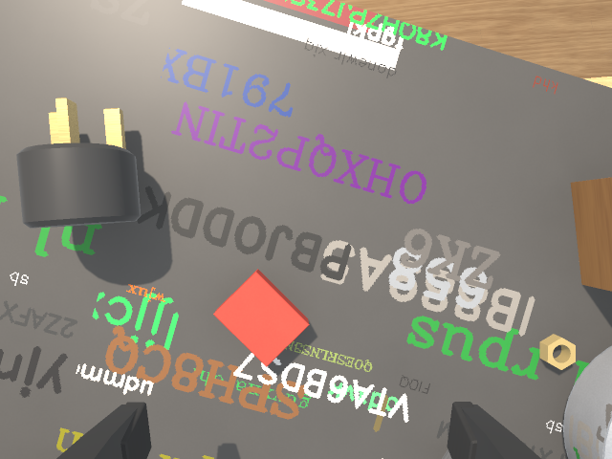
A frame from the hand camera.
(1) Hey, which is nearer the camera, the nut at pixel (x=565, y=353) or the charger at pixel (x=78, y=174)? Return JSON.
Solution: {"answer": "charger"}
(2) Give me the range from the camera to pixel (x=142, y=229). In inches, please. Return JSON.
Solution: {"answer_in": 8.0}
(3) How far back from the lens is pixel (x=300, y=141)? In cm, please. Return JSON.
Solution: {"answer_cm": 20.4}
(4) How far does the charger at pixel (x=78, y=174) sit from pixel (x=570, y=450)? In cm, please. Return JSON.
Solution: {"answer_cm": 23.4}
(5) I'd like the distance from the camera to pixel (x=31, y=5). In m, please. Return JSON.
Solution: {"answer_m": 0.198}
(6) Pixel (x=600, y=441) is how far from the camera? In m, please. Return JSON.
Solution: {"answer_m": 0.185}
